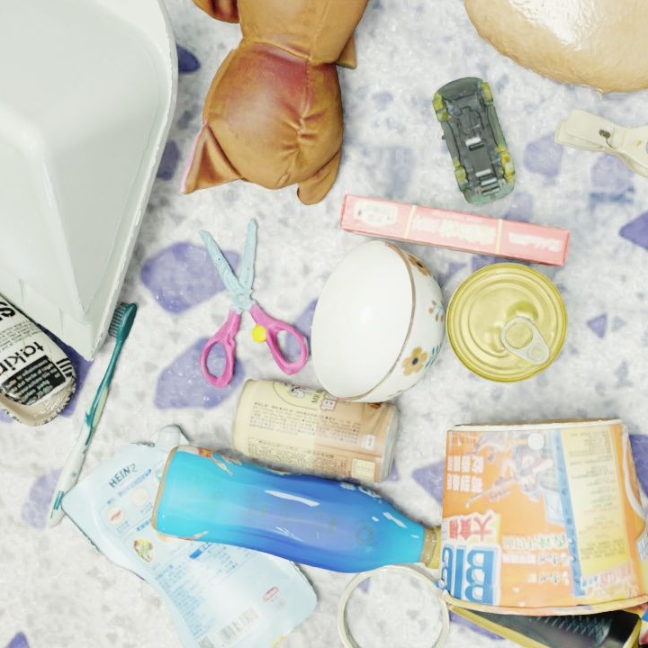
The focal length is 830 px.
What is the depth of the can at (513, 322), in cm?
56.4
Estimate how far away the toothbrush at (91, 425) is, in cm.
64.5
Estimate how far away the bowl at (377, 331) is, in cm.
58.6
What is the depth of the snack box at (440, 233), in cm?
58.1
